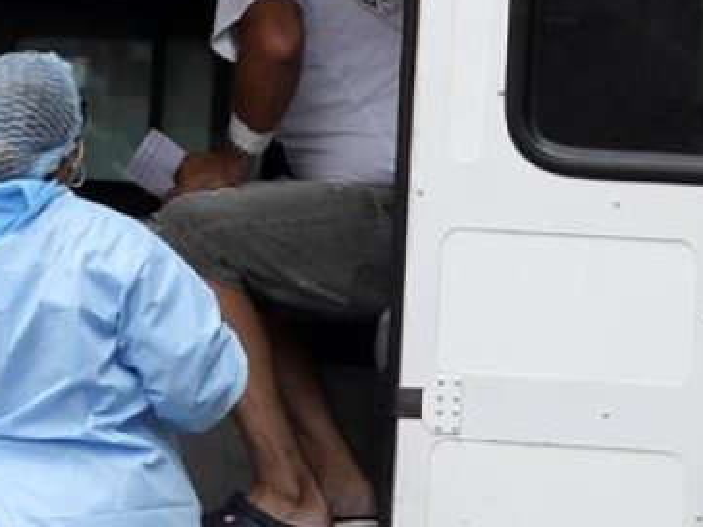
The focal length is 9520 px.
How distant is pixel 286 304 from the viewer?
16.2 m

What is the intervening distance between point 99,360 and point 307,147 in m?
2.66

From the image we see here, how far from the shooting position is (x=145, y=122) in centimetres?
1864

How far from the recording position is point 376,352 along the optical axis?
1757 cm

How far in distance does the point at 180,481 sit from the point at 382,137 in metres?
2.34

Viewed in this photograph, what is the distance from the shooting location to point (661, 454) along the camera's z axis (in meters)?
14.0

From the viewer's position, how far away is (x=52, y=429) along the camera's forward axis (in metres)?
14.0

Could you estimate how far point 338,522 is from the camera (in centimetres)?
1615

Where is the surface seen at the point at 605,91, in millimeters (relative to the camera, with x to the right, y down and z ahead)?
(375, -254, 14058)

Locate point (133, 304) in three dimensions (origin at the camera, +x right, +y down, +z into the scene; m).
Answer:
(-0.32, 0.06, 14.11)

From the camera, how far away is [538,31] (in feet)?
46.1

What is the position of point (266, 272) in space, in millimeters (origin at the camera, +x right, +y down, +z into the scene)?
(-143, 15, 16082)

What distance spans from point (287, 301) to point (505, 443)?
85.6 inches

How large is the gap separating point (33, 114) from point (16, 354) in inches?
16.9

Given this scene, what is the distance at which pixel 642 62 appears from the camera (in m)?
14.1

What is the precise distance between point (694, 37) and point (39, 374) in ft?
3.57

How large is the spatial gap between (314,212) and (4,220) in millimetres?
1869

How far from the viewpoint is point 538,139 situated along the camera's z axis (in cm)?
1402
